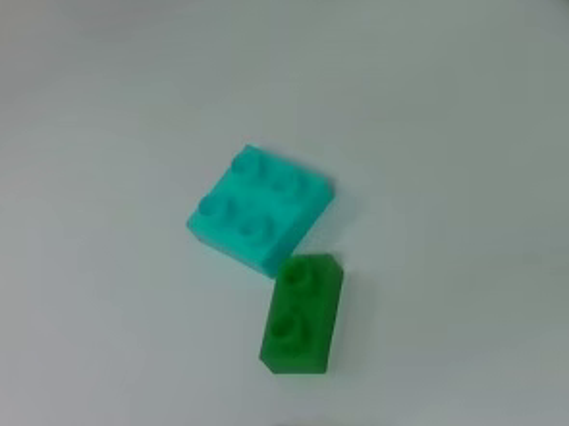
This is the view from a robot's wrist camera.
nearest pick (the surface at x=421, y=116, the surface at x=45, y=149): The surface at x=421, y=116.
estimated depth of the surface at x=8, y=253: 15 inches.
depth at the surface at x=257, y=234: 13 inches.
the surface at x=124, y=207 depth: 14 inches.
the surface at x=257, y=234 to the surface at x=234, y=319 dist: 1 inch.
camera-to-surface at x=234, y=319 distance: 13 inches.
